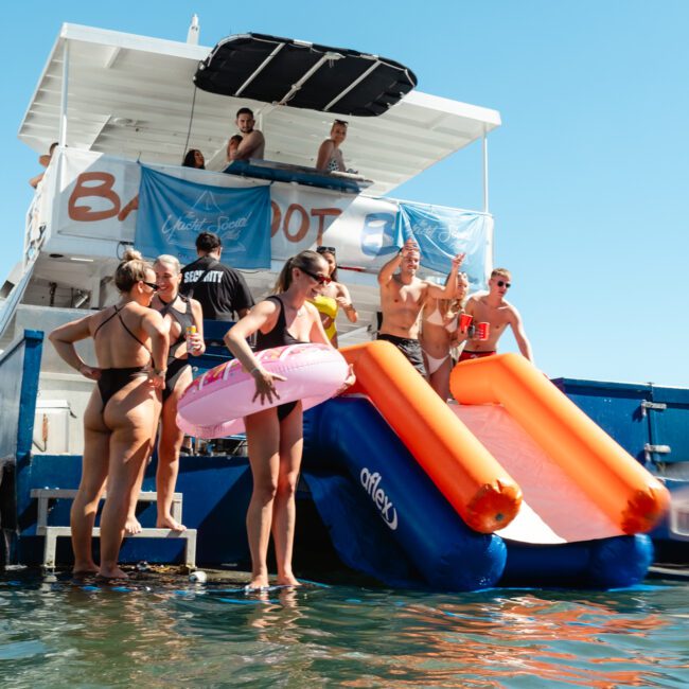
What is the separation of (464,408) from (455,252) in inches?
234

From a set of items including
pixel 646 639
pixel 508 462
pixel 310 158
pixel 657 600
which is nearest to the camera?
pixel 646 639

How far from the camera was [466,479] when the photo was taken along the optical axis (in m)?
5.34

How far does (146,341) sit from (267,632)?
2245 mm

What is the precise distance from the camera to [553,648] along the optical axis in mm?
3756

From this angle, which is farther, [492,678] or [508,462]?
[508,462]

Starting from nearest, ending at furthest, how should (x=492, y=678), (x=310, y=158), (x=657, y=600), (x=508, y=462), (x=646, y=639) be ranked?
(x=492, y=678), (x=646, y=639), (x=657, y=600), (x=508, y=462), (x=310, y=158)

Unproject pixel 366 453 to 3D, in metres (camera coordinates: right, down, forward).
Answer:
(0.14, 0.72, 6.08)

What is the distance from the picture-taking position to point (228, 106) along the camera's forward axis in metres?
12.9

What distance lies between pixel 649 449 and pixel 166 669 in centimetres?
556

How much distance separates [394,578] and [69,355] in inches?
98.0

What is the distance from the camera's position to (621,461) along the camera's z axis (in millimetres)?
5855

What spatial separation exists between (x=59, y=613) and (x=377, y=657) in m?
1.64

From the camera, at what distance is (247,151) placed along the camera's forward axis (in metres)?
11.7

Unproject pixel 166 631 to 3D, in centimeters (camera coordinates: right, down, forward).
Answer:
(-75, 121, 387)

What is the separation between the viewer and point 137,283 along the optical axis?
557cm

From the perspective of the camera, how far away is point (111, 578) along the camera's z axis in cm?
538

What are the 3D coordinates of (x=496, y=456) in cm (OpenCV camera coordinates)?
(110, 81, 664)

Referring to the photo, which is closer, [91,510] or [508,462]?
[91,510]

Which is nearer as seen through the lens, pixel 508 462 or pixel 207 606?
pixel 207 606

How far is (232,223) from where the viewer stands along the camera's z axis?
1158cm

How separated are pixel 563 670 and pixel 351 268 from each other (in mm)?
9080

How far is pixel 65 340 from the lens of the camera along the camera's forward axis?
571 cm
